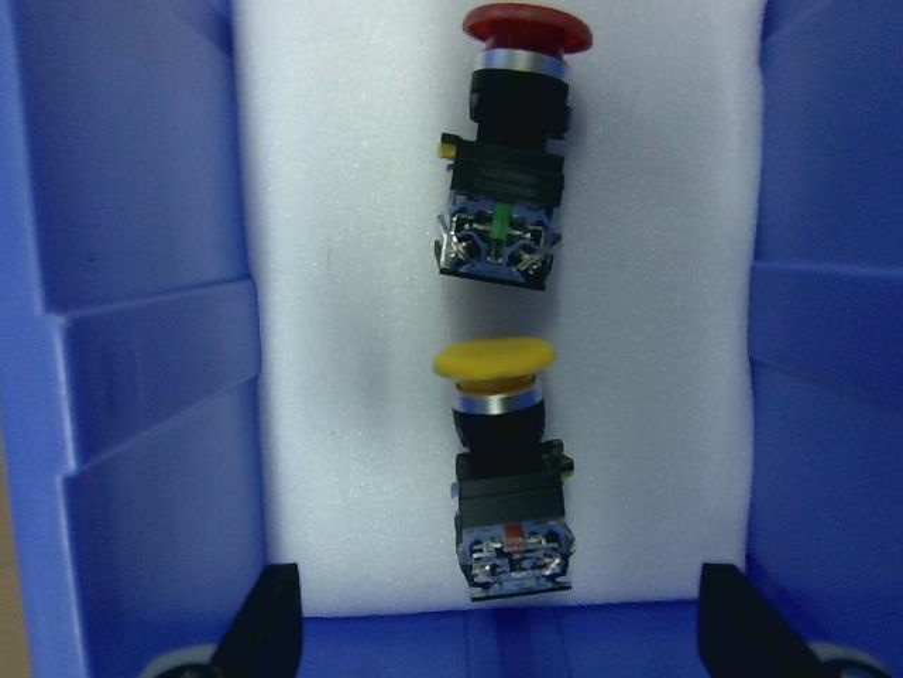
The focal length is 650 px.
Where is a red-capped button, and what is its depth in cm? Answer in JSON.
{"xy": [550, 31], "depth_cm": 17.6}
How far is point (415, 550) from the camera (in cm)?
22.9
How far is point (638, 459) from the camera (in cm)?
22.4
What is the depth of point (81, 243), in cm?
13.6
